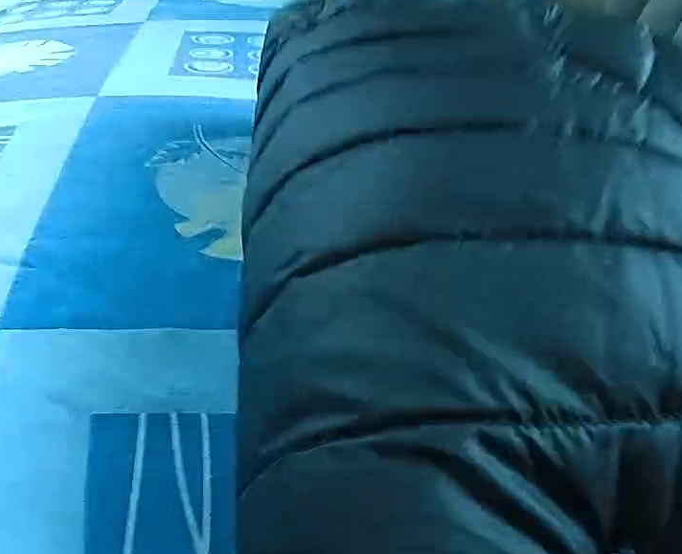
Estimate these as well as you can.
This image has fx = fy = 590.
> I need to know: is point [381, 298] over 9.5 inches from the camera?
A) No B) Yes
A
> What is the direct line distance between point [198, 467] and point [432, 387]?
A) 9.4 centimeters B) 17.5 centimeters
A
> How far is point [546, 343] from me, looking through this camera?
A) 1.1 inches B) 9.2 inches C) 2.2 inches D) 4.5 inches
D
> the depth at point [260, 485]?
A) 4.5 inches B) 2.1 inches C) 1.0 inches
A
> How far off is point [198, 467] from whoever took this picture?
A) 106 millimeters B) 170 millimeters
B
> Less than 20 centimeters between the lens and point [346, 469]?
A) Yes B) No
A
